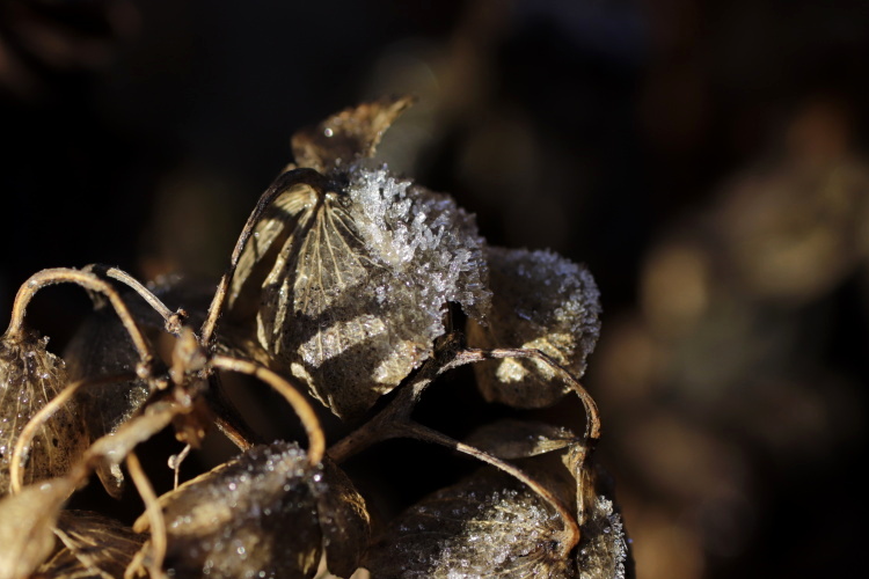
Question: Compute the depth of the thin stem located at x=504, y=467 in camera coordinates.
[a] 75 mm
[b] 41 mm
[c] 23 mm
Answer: a

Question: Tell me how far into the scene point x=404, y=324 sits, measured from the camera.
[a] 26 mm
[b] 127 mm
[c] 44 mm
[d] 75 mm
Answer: d

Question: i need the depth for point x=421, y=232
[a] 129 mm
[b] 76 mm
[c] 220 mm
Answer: b

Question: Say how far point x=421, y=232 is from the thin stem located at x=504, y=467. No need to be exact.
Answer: 17 mm.

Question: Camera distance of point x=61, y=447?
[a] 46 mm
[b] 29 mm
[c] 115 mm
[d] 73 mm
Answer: d

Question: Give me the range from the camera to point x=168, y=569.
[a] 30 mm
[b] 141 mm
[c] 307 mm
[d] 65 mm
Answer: d

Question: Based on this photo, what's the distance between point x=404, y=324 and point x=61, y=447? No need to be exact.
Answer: 24 mm.

